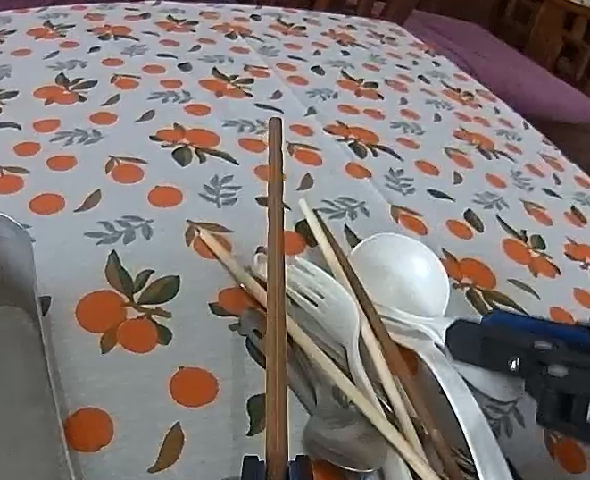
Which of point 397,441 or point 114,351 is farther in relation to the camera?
point 114,351

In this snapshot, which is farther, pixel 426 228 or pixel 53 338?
pixel 426 228

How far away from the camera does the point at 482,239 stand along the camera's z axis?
36.9 centimetres

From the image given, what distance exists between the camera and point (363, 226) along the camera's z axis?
343 millimetres

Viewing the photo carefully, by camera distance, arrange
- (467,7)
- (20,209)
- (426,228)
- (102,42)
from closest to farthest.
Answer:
(20,209), (426,228), (102,42), (467,7)

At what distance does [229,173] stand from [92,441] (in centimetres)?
20.6

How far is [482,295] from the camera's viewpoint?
0.319m

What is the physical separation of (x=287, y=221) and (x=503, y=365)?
6.45 inches

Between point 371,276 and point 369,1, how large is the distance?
0.841m

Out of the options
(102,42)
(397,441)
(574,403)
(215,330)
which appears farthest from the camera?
(102,42)

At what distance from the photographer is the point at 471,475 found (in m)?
0.197

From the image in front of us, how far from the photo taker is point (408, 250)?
291mm

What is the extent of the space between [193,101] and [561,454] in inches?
14.23

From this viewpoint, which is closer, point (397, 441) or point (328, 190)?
point (397, 441)

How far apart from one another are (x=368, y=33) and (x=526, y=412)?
1.919 ft

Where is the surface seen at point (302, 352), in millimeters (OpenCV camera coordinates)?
(3, 51, 247)

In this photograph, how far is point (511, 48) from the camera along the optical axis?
1341 mm

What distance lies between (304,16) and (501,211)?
0.435m

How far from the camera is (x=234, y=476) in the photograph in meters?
0.195

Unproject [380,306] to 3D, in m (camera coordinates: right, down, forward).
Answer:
(0.043, 0.032, 0.269)

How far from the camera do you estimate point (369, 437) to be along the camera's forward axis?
21.3 centimetres

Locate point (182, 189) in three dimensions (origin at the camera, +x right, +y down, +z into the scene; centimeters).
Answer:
(-6.8, -3.2, 33.2)

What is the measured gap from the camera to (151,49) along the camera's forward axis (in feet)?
1.660
